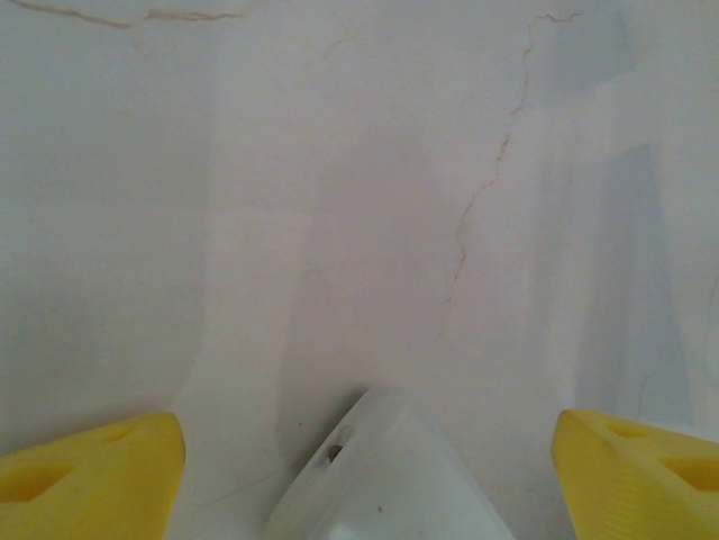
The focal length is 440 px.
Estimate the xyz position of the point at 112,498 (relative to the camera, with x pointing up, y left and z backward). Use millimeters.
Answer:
(-37, 39, -70)

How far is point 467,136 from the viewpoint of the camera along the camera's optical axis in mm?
181

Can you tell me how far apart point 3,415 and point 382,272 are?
0.100 meters

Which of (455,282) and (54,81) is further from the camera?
(455,282)

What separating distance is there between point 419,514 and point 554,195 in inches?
6.52

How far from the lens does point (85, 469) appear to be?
2.67 inches

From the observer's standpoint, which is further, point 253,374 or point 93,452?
point 253,374

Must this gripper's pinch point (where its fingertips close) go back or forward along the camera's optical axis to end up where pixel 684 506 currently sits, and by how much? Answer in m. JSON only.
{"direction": "back", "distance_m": 0.036}

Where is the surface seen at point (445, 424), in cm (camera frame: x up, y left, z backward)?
(-5.3, -2.9, -15.2)

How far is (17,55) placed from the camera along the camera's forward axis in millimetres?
90

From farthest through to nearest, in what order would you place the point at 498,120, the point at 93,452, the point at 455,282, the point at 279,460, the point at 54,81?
the point at 498,120 → the point at 455,282 → the point at 279,460 → the point at 54,81 → the point at 93,452

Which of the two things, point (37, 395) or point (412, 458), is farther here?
point (412, 458)

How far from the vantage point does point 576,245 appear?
0.225 m

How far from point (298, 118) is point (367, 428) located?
0.295 feet

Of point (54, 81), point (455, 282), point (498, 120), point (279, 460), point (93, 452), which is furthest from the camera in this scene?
point (498, 120)

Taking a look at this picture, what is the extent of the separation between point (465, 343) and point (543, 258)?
0.227 feet

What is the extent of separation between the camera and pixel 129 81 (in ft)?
0.338

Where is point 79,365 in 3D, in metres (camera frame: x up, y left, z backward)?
(-0.020, 0.058, -0.090)

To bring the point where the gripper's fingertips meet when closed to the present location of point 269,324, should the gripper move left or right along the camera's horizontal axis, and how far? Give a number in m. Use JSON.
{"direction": "left", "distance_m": 0.026}

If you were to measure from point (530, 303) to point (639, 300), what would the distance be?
0.390 ft

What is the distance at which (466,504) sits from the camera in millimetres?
125

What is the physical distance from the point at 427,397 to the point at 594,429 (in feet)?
0.243

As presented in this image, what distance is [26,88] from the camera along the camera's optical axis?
9.1 cm

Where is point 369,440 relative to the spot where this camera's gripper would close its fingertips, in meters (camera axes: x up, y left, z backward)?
(-0.008, -0.001, -0.018)

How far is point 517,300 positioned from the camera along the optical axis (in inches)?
7.37

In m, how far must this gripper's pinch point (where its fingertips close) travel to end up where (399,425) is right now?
0.024

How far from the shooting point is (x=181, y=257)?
106 millimetres
